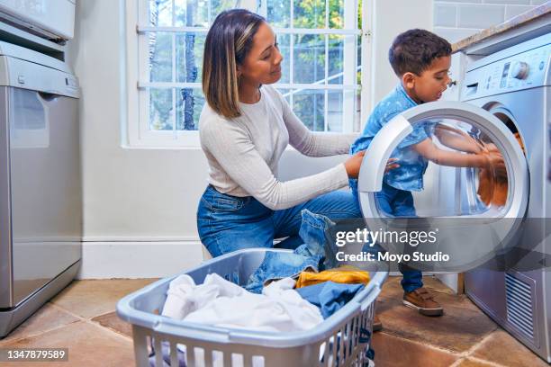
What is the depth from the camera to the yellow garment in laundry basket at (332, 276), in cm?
127.1
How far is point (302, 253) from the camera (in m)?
1.383
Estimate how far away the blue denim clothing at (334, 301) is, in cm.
115.3
